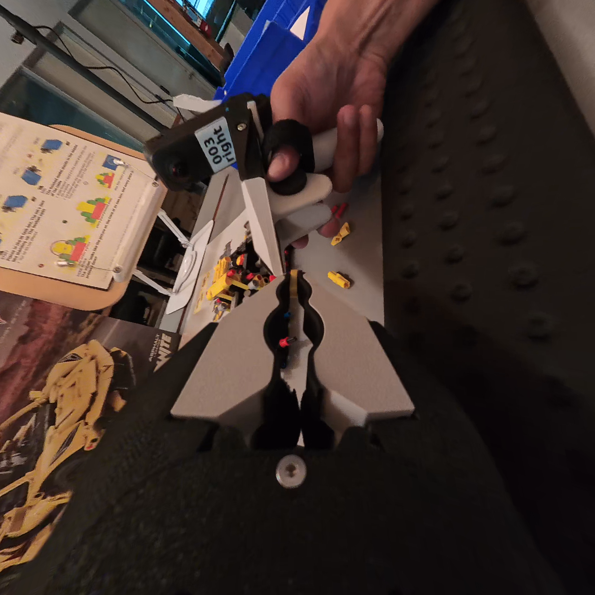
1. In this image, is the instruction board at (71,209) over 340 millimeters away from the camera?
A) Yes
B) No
A
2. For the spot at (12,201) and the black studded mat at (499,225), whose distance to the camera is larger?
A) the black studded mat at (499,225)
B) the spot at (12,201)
B
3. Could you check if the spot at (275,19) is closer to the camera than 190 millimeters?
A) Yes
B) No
B
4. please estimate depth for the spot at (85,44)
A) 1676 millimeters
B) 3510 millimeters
B
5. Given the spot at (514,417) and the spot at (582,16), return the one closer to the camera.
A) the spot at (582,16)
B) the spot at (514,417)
B
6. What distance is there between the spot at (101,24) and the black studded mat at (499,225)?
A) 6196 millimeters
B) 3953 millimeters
A
